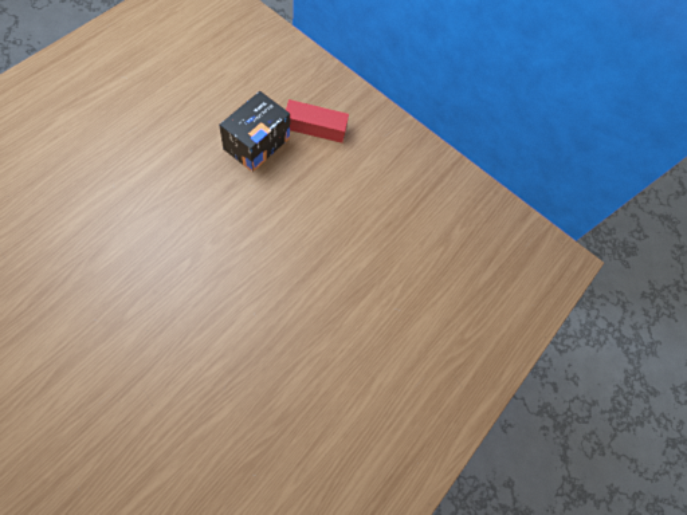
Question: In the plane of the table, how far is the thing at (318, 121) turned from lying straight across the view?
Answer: About 11°

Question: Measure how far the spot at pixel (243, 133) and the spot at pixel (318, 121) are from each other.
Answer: About 6 inches

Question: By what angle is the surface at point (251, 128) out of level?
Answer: About 0°

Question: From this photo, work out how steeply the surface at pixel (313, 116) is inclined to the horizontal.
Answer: About 2°

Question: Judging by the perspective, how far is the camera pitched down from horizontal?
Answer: About 66°

